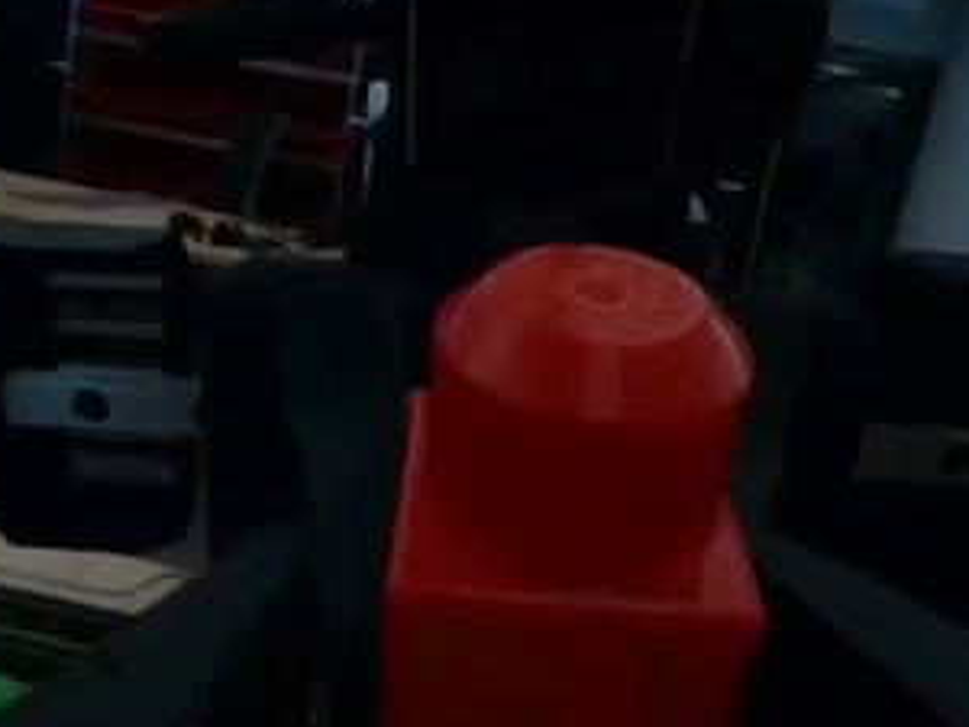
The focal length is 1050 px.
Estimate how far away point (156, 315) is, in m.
0.168
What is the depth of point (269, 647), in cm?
8.4
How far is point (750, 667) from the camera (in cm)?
8.6
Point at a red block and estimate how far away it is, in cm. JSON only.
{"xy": [573, 612], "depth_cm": 8.1}
